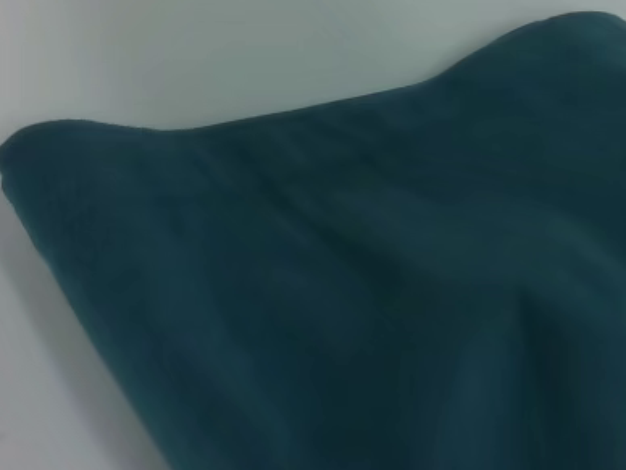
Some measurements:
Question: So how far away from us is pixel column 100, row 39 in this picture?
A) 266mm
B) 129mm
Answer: A) 266mm

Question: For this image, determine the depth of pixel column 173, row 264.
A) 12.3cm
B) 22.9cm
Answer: B) 22.9cm

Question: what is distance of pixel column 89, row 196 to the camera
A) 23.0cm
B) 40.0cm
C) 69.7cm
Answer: A) 23.0cm

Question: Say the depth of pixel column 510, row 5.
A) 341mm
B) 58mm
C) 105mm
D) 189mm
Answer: A) 341mm

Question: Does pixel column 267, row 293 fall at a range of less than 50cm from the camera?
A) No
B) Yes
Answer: B) Yes

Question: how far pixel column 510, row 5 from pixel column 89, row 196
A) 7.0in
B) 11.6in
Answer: A) 7.0in

